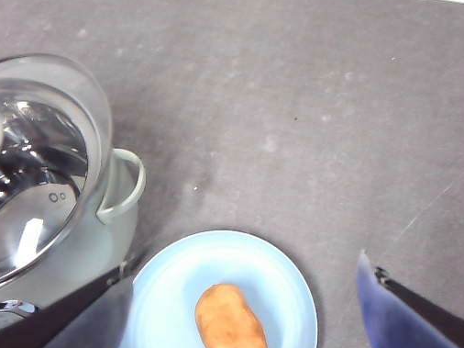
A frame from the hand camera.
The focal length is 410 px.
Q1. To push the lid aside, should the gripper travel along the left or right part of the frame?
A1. left

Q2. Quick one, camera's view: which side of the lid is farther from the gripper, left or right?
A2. left

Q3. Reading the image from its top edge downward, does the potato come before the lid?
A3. no

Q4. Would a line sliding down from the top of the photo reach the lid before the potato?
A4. yes

